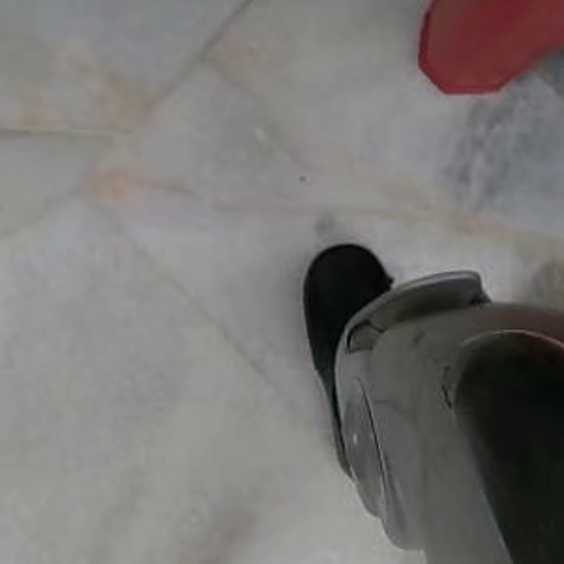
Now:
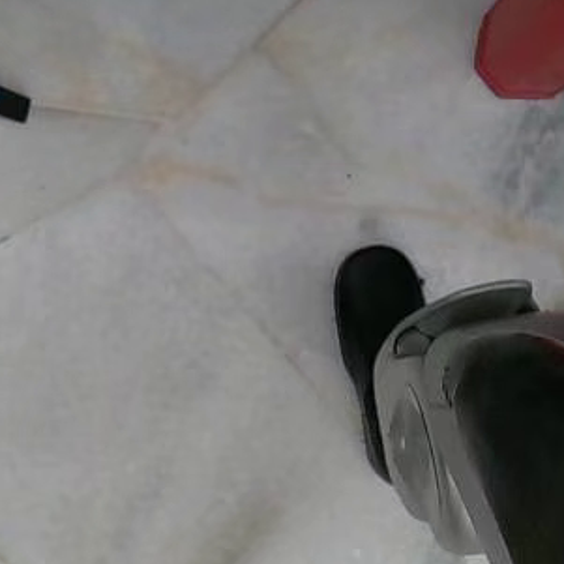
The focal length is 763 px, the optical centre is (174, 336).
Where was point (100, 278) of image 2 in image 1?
[62, 294]
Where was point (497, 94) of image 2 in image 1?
[442, 90]
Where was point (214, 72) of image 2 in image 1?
[163, 84]
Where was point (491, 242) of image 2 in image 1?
[448, 237]
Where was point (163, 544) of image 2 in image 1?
[141, 557]
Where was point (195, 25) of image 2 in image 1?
[142, 39]
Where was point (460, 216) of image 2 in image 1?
[415, 213]
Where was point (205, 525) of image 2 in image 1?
[181, 536]
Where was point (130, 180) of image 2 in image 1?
[86, 196]
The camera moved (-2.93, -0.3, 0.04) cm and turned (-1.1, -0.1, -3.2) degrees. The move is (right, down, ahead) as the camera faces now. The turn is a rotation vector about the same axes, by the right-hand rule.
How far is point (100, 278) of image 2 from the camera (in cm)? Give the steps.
In image 1: (62, 294)
Lens distortion: small
With the camera's turn undone = (62, 294) rotated by (1.1, 0.1, 3.2) degrees = (66, 273)
Parallax in x = 66 - 100 = -34 px
Pixels from centre = 66 - 174 = -108 px
Depth = (focal length · move right - pixels from centre · move ahead) / parallax = (763 · (-2.93) - (-108) · 0.04) / (-34) = (-2235.59 - (-4.32)) / (-34) = -2231.27 / (-34) = 65.6 cm
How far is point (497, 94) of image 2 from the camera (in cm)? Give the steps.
In image 1: (442, 90)
Lens distortion: small
With the camera's turn undone = (442, 90) rotated by (1.1, 0.1, 3.2) degrees = (459, 89)
Parallax in x = 459 - 497 = -38 px
Pixels from centre = 459 - 174 = 285 px
Depth = (focal length · move right - pixels from centre · move ahead) / parallax = (763 · (-2.93) - 285 · 0.04) / (-38) = (-2235.59 - 11.4) / (-38) = -2246.99 / (-38) = 59.1 cm
